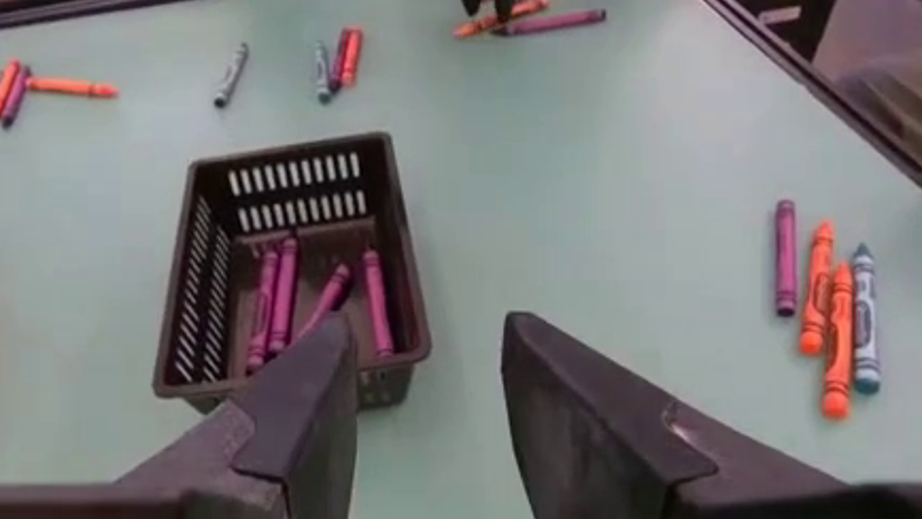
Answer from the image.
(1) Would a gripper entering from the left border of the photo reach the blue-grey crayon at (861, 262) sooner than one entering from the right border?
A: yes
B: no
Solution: B
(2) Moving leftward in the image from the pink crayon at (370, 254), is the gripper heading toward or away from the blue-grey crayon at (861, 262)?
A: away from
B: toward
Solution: A
